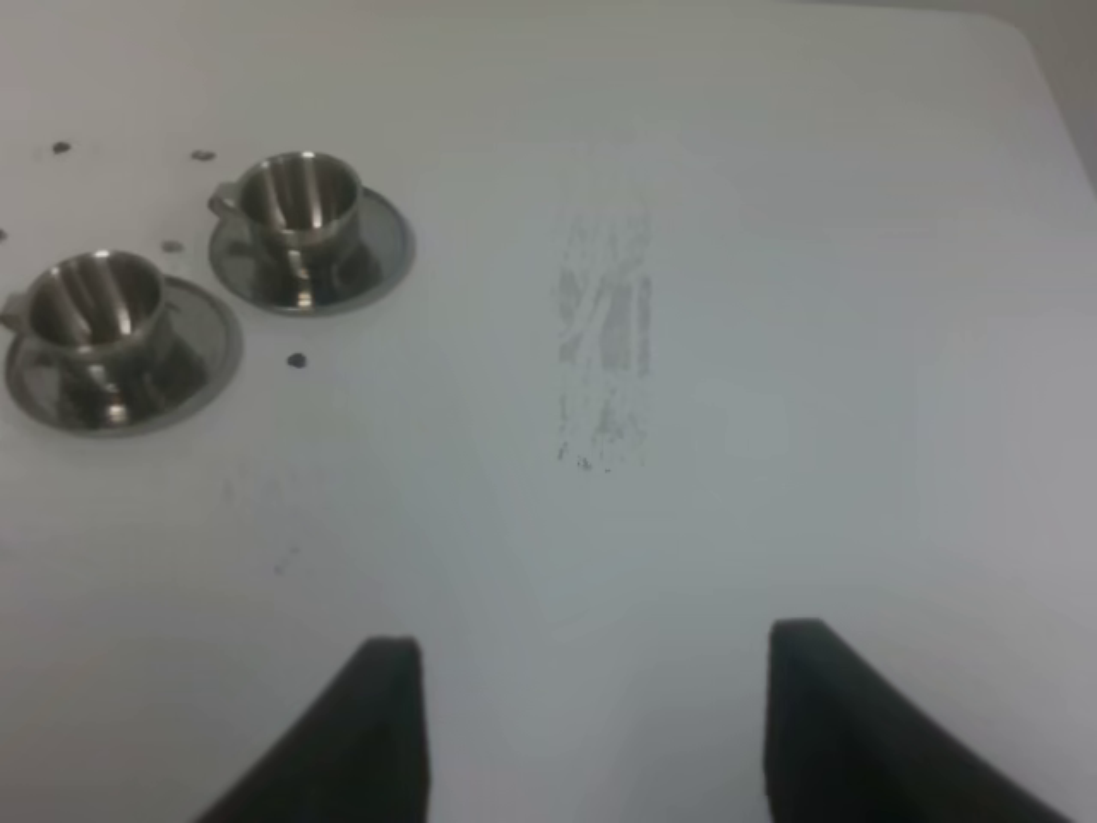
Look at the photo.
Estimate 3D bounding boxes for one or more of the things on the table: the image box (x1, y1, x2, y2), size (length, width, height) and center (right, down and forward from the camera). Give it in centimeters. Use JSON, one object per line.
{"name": "metal saucer", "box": [209, 187, 415, 315], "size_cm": [9.3, 5.9, 1.7], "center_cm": [-11.0, -7.1, 49.6]}

